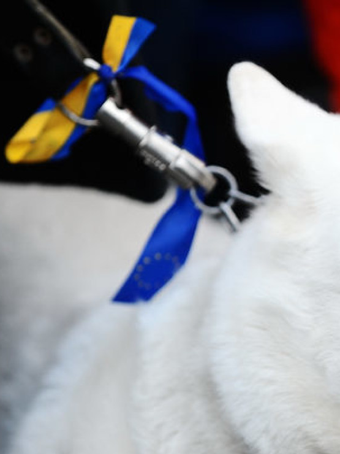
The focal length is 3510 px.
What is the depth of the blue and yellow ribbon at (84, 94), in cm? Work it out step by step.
Edge pixels: (149, 21), (29, 163)
Physical size ≈ 10.3 cm
Size in the image = sqrt((149 - 29)^2 + (163 - 21)^2) = 186 px
Depth = focal length * physical size / size in the image = 3510 * 10.3 / 186 = 194.4 cm
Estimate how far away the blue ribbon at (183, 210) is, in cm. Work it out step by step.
Edge pixels: (145, 67), (136, 302)
Physical size ≈ 13.1 cm
Size in the image = sqrt((145 - 136)^2 + (302 - 67)^2) = 235 px
Depth = focal length * physical size / size in the image = 3510 * 13.1 / 235 = 195.7 cm
